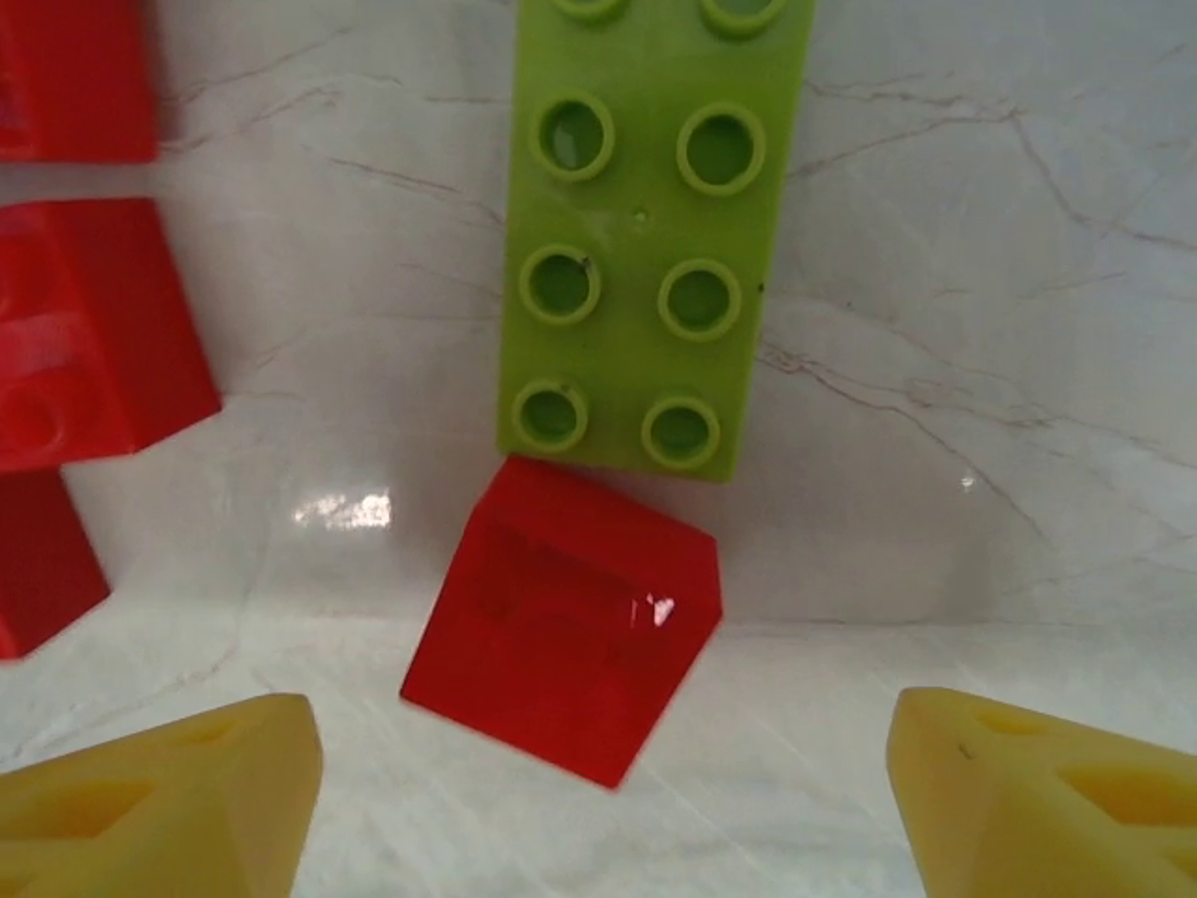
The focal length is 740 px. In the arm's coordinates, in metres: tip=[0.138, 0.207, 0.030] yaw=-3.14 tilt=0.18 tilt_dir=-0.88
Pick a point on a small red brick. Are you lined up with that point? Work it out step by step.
Small red brick: at (562, 627)
Spot straight below the gripper: (601, 726)
Gap right in the image ≈ -0.004 m
Gap up in the image ≈ 0.014 m
Image right, in the arm's axes = (cos(yaw), sin(yaw)) = (cos(-3.14), sin(-3.14)) = (-1.000, -0.002)
Image up, in the arm's axes = (-sin(yaw), cos(yaw)) = (0.002, -1.000)
Move = gap right · image right + gap up · image up = -0.004 · (-1.000, -0.002) + 0.014 · (0.002, -1.000) = (0.004, -0.014) m
Target = tip + move = (0.138, 0.207) + (0.004, -0.014) = (0.142, 0.193) m
Length of the move = √(0.004² + (-0.014)²) = 0.015 m
Lined up (within 0.02 m)? 0.015 < 0.02, so yes
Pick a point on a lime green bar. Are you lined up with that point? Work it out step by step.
Lime green bar: at (646, 225)
Spot straight below the gripper: (601, 726)
Gap right in the image ≈ 0.005 m
Gap up in the image ≈ 0.060 m
Image right, in the arm's axes = (cos(yaw), sin(yaw)) = (cos(-3.14), sin(-3.14)) = (-1.000, -0.002)
Image up, in the arm's axes = (-sin(yaw), cos(yaw)) = (0.002, -1.000)
Move = gap right · image right + gap up · image up = 0.005 · (-1.000, -0.002) + 0.060 · (0.002, -1.000) = (-0.005, -0.060) m
Target = tip + move = (0.138, 0.207) + (-0.005, -0.060) = (0.133, 0.147) m
Length of the move = √((-0.005)² + (-0.060)²) = 0.060 m
Lined up (within 0.02 m)? 0.060 ≥ 0.02, so no
